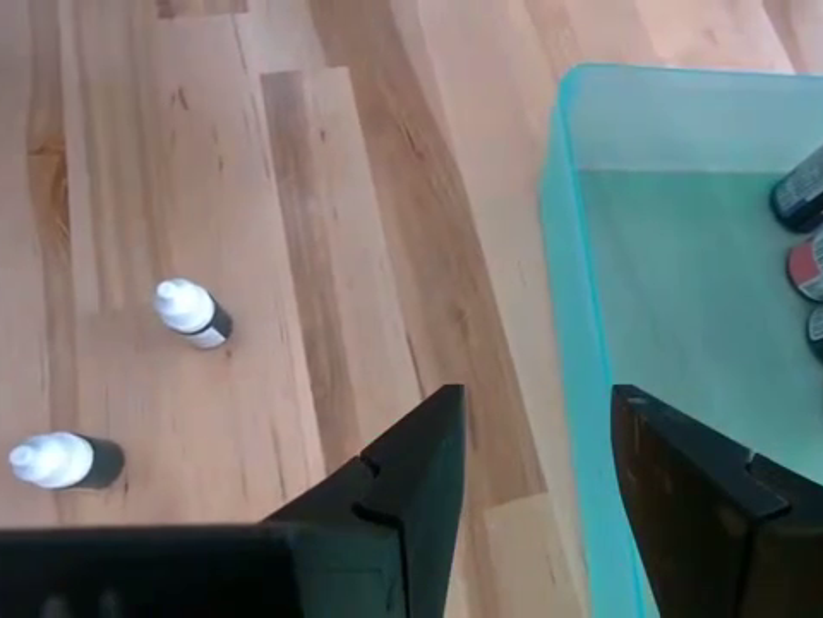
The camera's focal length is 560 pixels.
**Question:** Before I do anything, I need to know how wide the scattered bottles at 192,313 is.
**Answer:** 20 millimetres

